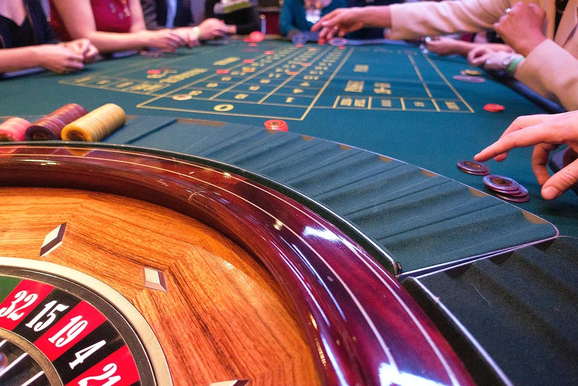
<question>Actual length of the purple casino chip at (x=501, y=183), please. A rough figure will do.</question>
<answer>39mm</answer>
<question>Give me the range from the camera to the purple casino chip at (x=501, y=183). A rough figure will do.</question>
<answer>429mm</answer>
